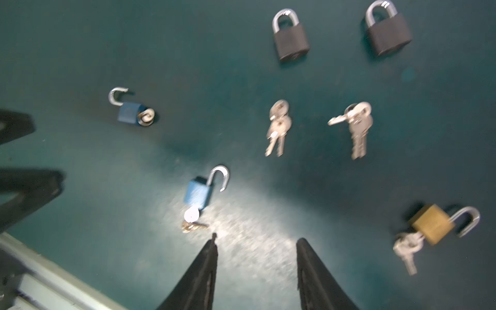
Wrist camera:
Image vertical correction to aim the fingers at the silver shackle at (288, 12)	up
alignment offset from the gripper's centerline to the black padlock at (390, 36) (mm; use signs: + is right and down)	(133, -104)
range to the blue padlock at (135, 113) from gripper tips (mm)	202
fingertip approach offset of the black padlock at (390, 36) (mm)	137
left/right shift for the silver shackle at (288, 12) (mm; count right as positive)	37
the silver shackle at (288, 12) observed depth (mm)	194
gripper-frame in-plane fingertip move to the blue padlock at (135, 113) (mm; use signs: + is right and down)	(-142, -31)
